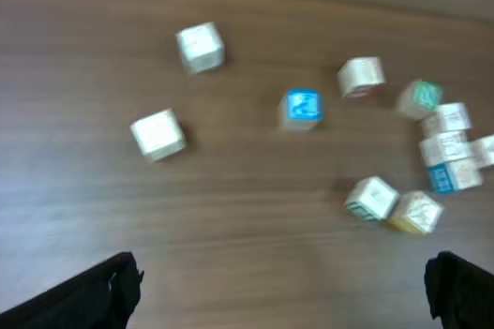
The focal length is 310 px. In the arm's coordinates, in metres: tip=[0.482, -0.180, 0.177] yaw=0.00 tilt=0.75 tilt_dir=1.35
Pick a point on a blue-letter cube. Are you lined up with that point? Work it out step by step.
Blue-letter cube: at (302, 106)
Going straight down, the gripper lands at: (243, 253)
Gap right in the image ~ 0.046 m
Gap up in the image ~ 0.133 m
Image right, in the arm's axes = (cos(yaw), sin(yaw)) = (cos(0.00), sin(0.00)) = (1.000, 0.000)
Image up, in the arm's axes = (-sin(yaw), cos(yaw)) = (0.000, 1.000)
Move = gap right * image right + gap up * image up = 0.046 * (1.000, 0.000) + 0.133 * (0.000, 1.000) = (0.046, 0.133) m
New position = tip + move = (0.482, -0.180) + (0.046, 0.133) = (0.528, -0.047) m
Length of the move = sqrt(0.046**2 + 0.133**2) = 0.141 m
Lined up (within 0.02 m)? 0.141 >= 0.02, so no
